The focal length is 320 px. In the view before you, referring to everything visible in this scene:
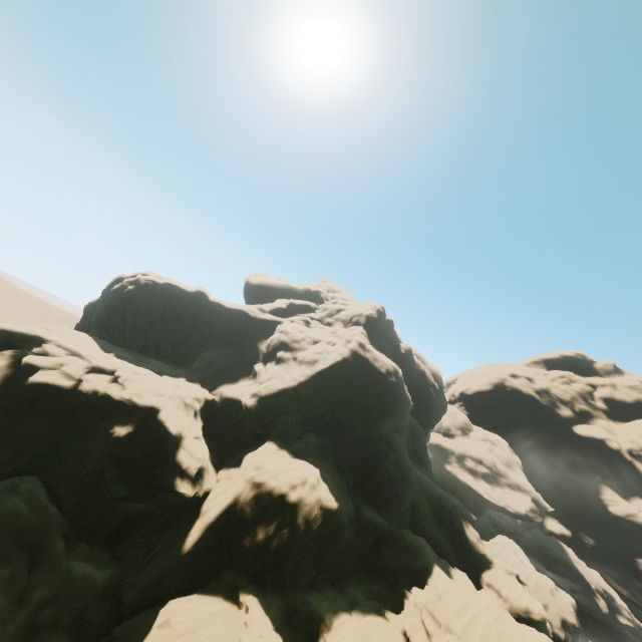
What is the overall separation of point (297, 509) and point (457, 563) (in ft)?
92.2

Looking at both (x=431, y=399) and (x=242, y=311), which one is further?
(x=431, y=399)

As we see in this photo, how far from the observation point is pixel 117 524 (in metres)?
27.3

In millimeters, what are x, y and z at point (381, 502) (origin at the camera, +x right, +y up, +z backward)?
(6629, -19777, -35062)

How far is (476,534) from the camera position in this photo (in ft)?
145

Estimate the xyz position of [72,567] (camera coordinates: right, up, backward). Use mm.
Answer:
(-16158, -16027, -20891)

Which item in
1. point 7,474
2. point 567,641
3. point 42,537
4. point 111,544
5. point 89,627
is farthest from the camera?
point 567,641

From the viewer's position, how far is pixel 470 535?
143ft

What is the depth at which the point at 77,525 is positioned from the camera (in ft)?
79.5

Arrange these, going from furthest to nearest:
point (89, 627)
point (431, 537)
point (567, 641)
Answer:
point (567, 641), point (431, 537), point (89, 627)

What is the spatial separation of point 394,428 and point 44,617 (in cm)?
3873

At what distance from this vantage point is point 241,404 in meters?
36.1

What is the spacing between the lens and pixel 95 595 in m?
20.5

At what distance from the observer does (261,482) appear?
88.1 ft

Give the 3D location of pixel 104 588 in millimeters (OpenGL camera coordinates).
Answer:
(-14374, -17775, -21344)

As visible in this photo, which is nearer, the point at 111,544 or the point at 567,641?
the point at 111,544

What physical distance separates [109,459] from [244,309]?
27279 mm

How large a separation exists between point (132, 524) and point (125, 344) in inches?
1056

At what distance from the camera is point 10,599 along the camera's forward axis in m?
18.1

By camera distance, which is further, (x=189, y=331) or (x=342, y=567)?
(x=189, y=331)

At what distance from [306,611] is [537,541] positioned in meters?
80.4

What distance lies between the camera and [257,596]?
21500mm

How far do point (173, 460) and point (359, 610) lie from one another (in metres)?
17.6
